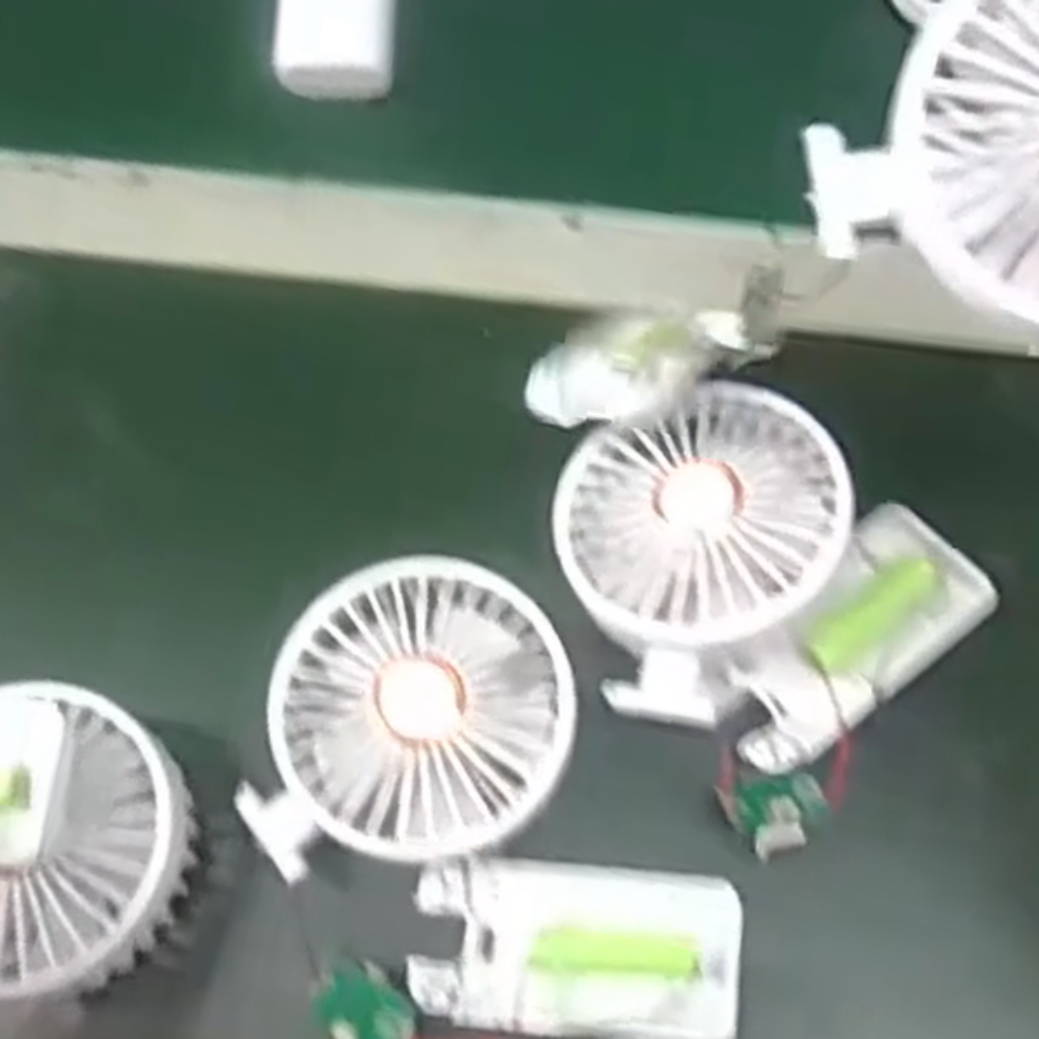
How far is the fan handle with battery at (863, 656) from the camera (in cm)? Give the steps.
Opposite edges: (737, 756), (949, 544)
Real span ≈ 9.4 cm
Span in pixels = √((949 - 737)² + (756 - 544)²) = 300 px
Focal length ≈ 1310 px
Depth = focal length × real span / span in pixels = 1310 × 9.4 / 300 = 41.0 cm
